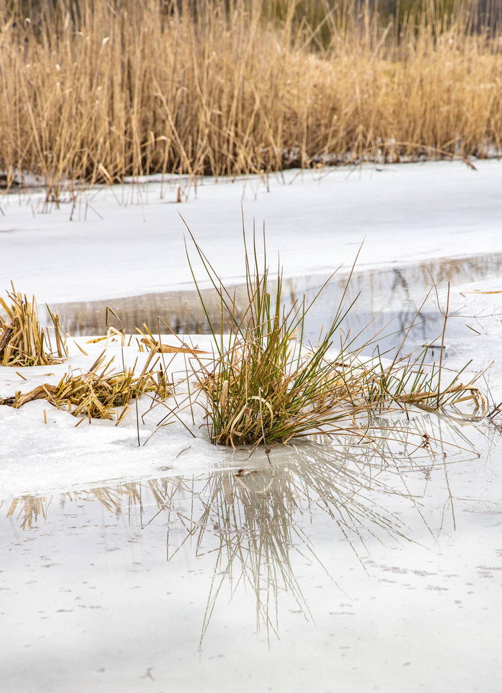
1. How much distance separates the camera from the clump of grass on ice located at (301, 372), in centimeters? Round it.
approx. 350cm
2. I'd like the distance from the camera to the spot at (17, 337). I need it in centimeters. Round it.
approx. 390cm
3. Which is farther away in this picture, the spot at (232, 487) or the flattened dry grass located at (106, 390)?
the flattened dry grass located at (106, 390)
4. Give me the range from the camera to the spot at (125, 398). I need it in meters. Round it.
approx. 3.59m
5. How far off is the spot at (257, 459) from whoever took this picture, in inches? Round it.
approx. 129in
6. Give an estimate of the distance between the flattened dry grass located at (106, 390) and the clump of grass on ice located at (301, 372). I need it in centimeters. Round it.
approx. 63cm
